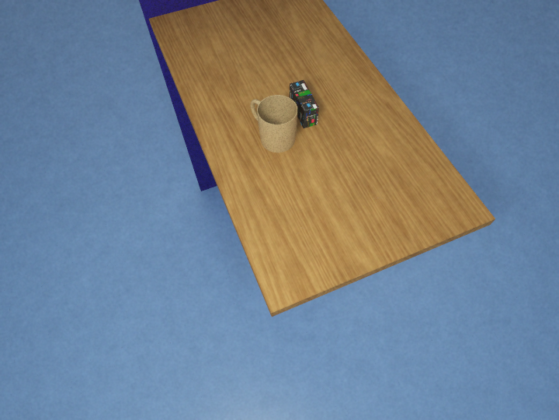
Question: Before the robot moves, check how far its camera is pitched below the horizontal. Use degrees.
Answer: Approximately 60°

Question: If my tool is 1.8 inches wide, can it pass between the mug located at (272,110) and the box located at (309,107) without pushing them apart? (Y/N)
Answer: N

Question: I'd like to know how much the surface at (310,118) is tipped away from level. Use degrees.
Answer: Approximately 90°

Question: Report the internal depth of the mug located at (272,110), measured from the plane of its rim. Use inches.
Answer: Approximately 3.7 inches

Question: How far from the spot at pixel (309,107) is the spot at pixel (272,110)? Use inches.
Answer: Approximately 3.4 inches

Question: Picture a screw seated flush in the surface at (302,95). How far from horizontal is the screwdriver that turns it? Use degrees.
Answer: Approximately 89°

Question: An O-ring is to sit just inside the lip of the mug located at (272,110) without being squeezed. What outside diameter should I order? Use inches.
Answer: Approximately 3.4 inches

